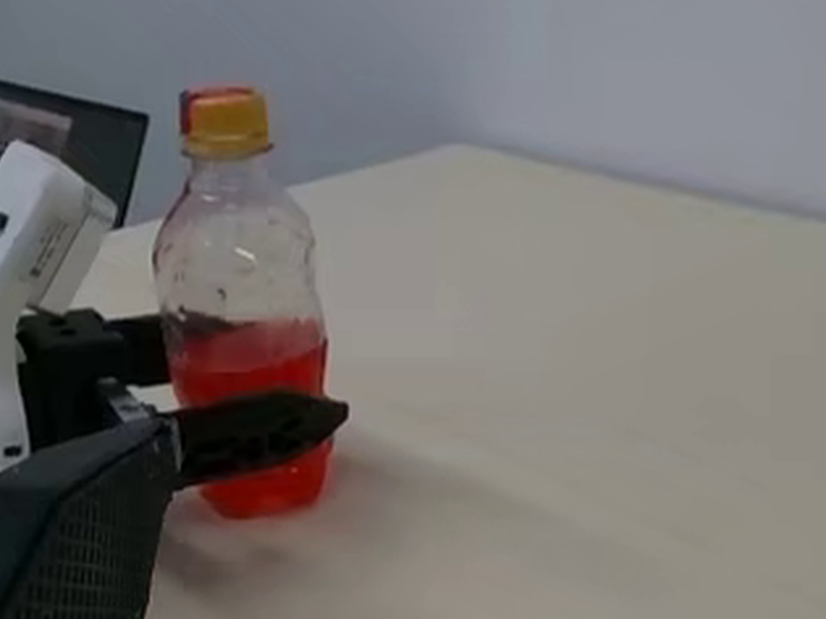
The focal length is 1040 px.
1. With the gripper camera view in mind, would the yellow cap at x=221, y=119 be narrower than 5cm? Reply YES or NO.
YES
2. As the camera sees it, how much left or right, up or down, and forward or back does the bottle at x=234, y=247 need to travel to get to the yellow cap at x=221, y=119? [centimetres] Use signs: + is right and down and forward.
[-0.3, -4.2, -0.7]
